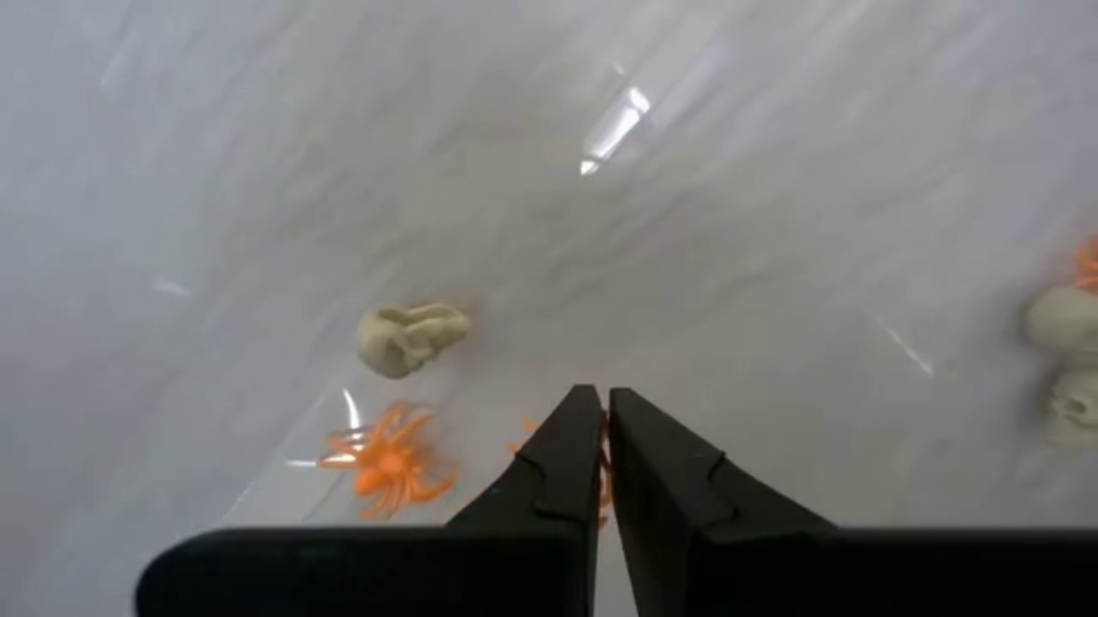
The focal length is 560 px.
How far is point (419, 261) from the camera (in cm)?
12.9
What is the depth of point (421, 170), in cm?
12.3
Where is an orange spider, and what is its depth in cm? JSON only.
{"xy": [392, 463], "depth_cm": 14.5}
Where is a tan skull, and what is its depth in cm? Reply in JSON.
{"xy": [409, 336], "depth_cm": 13.0}
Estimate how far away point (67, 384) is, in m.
0.131
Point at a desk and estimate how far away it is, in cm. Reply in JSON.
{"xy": [772, 206], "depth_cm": 13.3}
